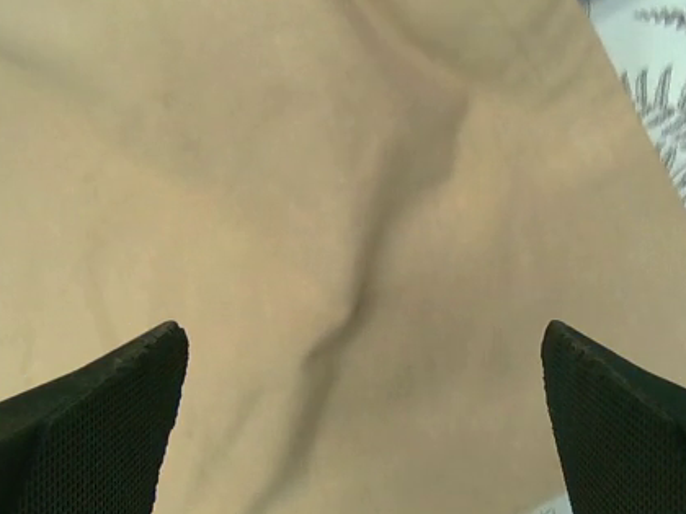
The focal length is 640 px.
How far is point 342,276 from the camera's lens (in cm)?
23.5

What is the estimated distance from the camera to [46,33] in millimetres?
224

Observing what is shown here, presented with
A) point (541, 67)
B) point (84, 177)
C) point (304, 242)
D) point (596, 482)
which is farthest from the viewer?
point (84, 177)

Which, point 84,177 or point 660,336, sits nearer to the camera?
point 660,336

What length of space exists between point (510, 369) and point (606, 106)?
9.8cm

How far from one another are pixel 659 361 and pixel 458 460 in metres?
0.081

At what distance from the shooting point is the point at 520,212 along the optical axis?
8.88 inches

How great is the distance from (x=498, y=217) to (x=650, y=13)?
85 millimetres

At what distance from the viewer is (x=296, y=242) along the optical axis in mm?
236

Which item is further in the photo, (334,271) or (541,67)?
(334,271)

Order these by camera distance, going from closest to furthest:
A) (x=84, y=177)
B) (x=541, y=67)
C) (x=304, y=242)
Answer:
(x=541, y=67) < (x=304, y=242) < (x=84, y=177)

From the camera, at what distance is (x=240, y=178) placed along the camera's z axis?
0.754ft

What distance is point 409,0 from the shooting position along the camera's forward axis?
0.656 ft

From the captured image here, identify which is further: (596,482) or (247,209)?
(247,209)

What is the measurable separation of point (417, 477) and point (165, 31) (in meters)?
0.181

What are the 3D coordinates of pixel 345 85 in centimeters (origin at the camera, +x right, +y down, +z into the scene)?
(0.1, -5.5, 20.4)

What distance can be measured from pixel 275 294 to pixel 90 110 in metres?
0.102

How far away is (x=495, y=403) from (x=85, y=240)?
0.172 metres

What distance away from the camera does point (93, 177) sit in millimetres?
256

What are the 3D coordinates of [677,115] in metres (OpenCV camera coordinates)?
(0.114, -0.048, 0.213)

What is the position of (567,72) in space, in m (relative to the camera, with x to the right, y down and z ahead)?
(0.076, -0.062, 0.213)

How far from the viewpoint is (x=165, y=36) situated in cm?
20.9

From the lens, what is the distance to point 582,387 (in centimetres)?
11.9
